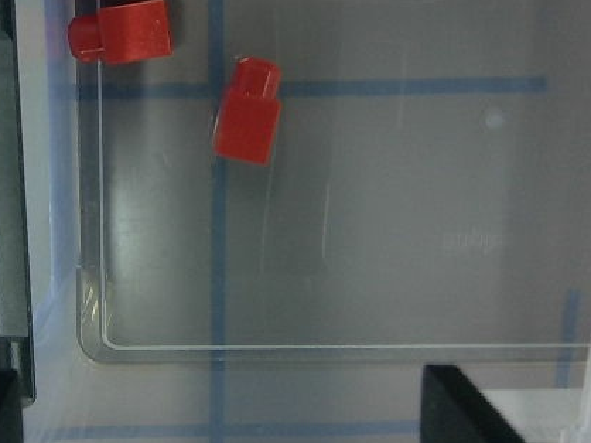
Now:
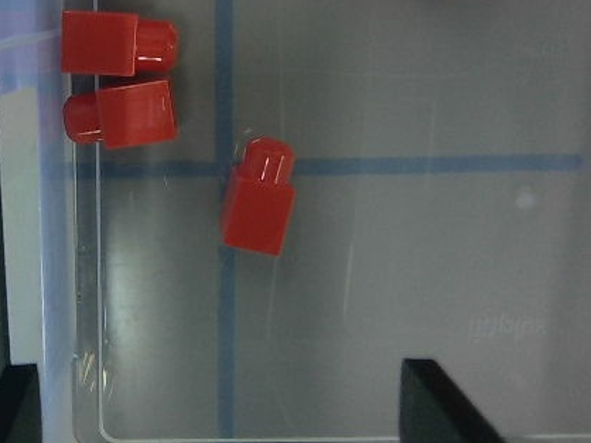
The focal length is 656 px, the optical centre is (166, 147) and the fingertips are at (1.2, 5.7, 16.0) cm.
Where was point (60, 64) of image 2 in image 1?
out of view
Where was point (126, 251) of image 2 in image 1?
[126, 167]
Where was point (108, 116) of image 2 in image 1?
[109, 33]
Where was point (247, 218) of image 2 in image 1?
[238, 130]
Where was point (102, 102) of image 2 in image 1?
[104, 20]
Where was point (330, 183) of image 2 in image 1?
[312, 104]
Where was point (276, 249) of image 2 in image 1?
[264, 159]
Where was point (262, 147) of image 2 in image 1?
[250, 64]
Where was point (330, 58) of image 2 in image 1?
out of view
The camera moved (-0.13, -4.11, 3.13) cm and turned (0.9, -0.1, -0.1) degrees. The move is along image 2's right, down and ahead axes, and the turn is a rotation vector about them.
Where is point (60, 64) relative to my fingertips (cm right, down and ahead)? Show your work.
In image 1: out of view, so can't triangulate
Depth ≈ 34.1 cm
Right of the camera = (x - centre x) · depth / focal length = (60 - 166) · 34.1 / 656 = -5.5 cm
Down from the camera = (y - centre y) · depth / focal length = (64 - 147) · 34.1 / 656 = -4.3 cm
Offset = (right, down, depth) - fingertips = (-5.5, -4.3, 34.1) - (1.2, 5.7, 16.0) = (-6.7, -10.0, 18.1) cm
Between the fingers? no
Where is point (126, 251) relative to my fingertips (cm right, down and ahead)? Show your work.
In image 1: (126, 167)
Lens distortion: small
Without the rotation = (126, 167) rotated by (-0.9, 0.1, 0.1) degrees = (127, 177)
Parallax in y = 177 - 251 = -74 px
Pixels from centre = 177 - 147 = 30 px
Depth = (focal length · move down - pixels from centre · move ahead) / parallax = (656 · (-4.11) - 30 · 3.13) / (-74) = (-2696.16 - 93.9) / (-74) = -2790.06 / (-74) = 37.7 cm
Right of the camera = (x - centre x) · depth / focal length = (126 - 166) · 37.7 / 656 = -2.3 cm
Down from the camera = (y - centre y) · depth / focal length = (251 - 147) · 37.7 / 656 = 6.0 cm
Offset = (right, down, depth) - fingertips = (-2.3, 6.0, 37.7) - (1.2, 5.7, 16.0) = (-3.5, 0.3, 21.7) cm
Between the fingers? no
